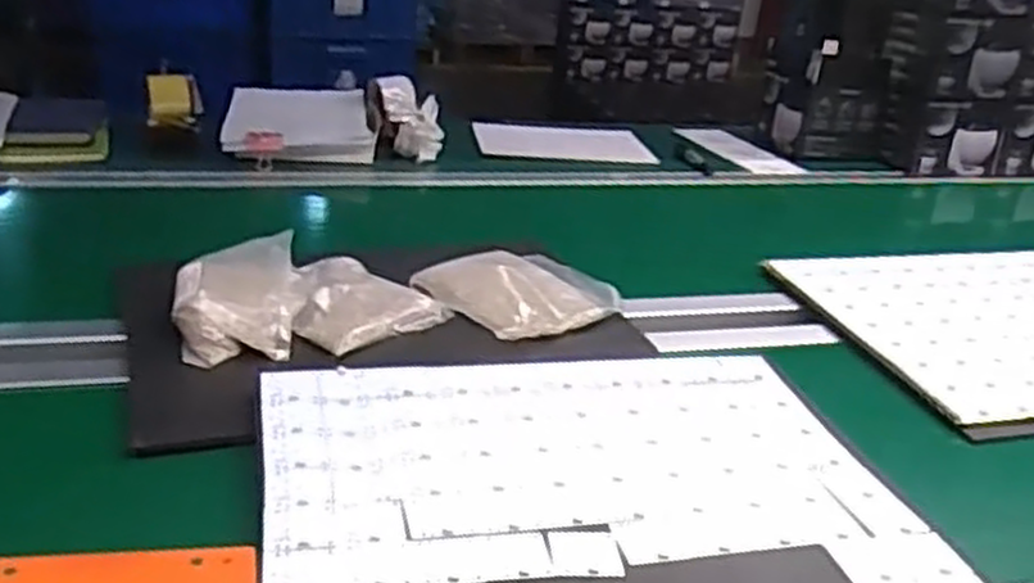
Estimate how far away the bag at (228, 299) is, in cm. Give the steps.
Endpoints: (284, 230), (284, 360)
Physical size ≈ 12.5 cm
Apparent size = 360 − 230 = 130 px
Focal length ≈ 990 px
Depth = focal length × physical size / apparent size = 990 × 12.5 / 130 = 95.2 cm
